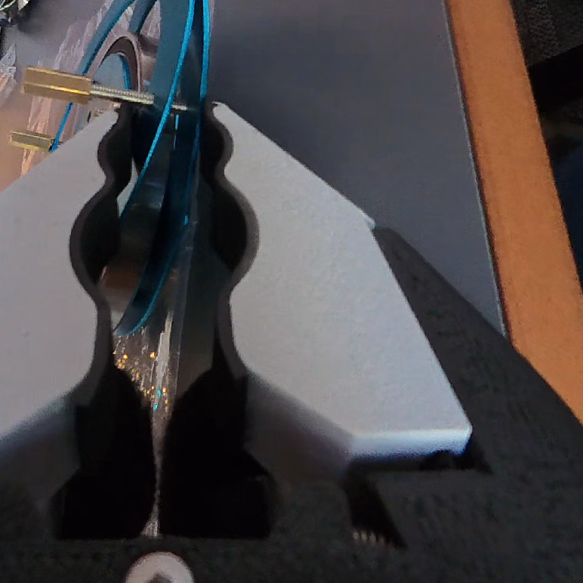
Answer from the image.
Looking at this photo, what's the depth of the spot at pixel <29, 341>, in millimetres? 74 mm.
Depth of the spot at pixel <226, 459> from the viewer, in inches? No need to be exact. 6 in.
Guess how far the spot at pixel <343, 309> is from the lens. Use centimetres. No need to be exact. 9 cm.
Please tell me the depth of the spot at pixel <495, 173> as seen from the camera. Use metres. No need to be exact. 0.12 m.
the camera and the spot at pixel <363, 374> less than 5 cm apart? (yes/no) No.
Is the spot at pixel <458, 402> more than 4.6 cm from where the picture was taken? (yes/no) Yes.
